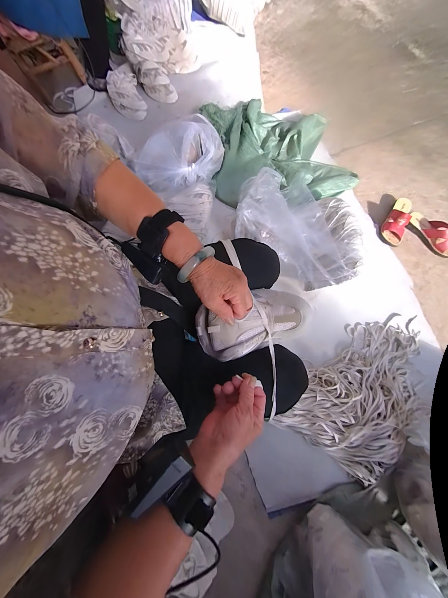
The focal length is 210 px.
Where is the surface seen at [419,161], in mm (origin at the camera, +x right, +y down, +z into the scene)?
(954, -672, 1005)

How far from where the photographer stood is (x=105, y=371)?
0.594ft

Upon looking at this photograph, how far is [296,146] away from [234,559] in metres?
1.626

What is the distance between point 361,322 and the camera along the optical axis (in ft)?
2.615

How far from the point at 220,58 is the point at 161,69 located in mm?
397

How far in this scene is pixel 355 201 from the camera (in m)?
0.934

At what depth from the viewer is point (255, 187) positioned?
677 millimetres

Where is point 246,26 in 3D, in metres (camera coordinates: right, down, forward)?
(0.132, -1.626, 1.231)

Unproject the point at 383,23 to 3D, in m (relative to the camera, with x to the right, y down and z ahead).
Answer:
(1.016, -1.751, 1.313)

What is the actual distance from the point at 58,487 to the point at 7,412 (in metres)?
0.074

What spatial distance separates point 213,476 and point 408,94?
6.261 ft

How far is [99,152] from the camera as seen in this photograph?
0.237 m

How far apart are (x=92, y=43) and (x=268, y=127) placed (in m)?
0.983

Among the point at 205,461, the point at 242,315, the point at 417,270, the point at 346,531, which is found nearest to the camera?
the point at 205,461

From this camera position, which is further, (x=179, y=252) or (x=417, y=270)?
(x=417, y=270)

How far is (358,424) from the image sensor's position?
2.145 ft

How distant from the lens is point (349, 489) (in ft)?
2.130

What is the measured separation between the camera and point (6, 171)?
0.497 ft

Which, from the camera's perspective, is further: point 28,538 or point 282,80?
point 282,80

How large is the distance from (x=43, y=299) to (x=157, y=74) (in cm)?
153.3

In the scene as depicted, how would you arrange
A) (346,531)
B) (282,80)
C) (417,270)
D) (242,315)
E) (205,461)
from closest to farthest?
1. (205,461)
2. (242,315)
3. (346,531)
4. (417,270)
5. (282,80)

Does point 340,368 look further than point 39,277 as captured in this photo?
Yes

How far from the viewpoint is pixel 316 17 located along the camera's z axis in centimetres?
132.8
